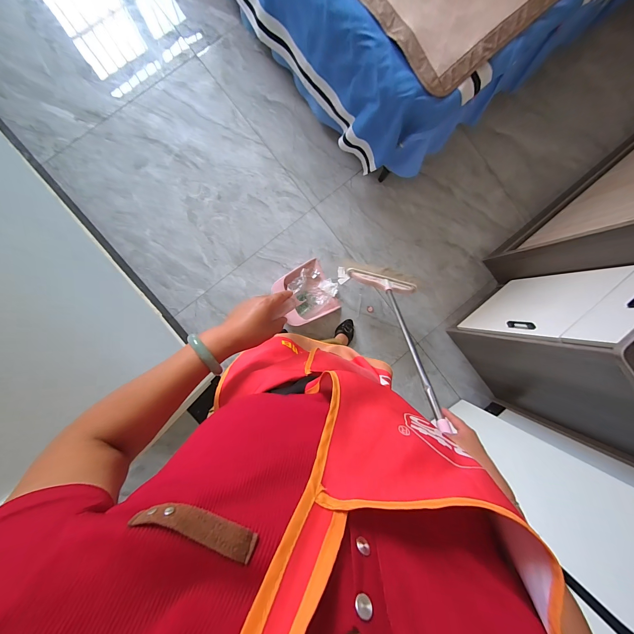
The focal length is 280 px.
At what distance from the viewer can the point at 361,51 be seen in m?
0.849

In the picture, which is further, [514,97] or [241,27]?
[514,97]

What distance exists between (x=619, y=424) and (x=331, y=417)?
118.4 centimetres

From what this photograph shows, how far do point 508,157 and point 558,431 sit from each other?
1370mm

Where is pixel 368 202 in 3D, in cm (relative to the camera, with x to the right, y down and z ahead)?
(24.7, -54.6, 135.4)

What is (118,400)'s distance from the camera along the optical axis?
0.295 meters

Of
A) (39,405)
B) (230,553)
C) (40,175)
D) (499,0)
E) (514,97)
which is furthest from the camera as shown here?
(514,97)

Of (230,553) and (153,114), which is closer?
(230,553)

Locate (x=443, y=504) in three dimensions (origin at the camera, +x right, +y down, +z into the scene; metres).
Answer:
(0.077, 0.113, 0.172)

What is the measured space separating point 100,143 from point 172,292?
0.750 m

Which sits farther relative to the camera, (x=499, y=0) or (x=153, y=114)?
(x=153, y=114)

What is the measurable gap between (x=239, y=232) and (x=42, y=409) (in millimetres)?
937

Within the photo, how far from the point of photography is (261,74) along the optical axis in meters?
1.298

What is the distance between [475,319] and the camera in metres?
1.271

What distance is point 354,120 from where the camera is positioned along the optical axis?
3.493 ft

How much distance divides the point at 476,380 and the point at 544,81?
4.973ft

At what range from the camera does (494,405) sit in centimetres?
148.9

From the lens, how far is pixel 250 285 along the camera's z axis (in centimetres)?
130.9

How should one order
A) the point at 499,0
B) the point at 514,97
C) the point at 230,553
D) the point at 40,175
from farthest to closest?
the point at 514,97 → the point at 40,175 → the point at 499,0 → the point at 230,553

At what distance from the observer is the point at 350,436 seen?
8.75 inches

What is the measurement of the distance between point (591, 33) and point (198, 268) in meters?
2.010

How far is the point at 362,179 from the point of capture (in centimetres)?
135.1

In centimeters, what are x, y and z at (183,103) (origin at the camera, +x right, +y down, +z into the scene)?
(-60.2, -96.2, 128.2)
